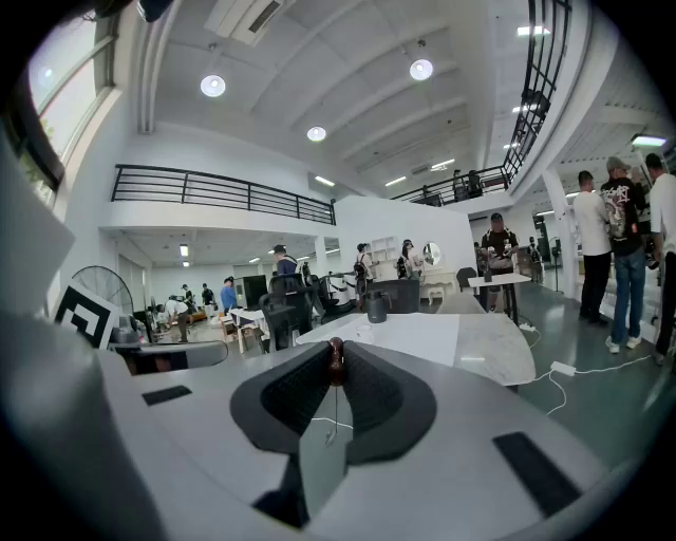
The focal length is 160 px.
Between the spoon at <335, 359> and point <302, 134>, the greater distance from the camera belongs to point <302, 134>.
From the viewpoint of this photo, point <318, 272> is 4.75m away.
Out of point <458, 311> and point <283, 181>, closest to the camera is point <458, 311>.
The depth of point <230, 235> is 3.53m.
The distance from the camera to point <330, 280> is 4.12m.
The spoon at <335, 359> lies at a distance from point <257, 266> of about 6.76m.
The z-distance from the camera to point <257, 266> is 5.99m.
